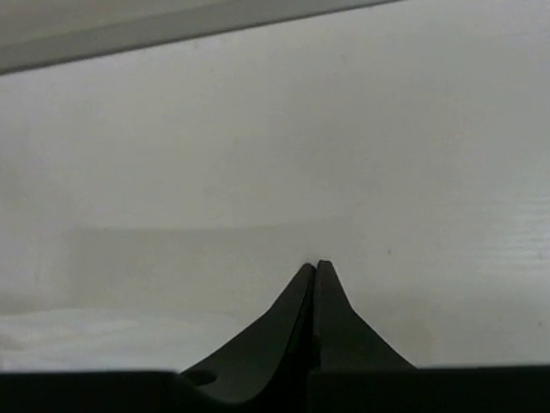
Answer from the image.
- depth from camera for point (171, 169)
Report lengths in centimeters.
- ~39.6 cm
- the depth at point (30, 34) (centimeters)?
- ~47.1 cm
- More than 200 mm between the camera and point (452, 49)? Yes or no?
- yes
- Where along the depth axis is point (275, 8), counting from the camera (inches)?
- ~14.9 in
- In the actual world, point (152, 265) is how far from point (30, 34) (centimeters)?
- ~23.5 cm
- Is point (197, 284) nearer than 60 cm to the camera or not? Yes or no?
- yes
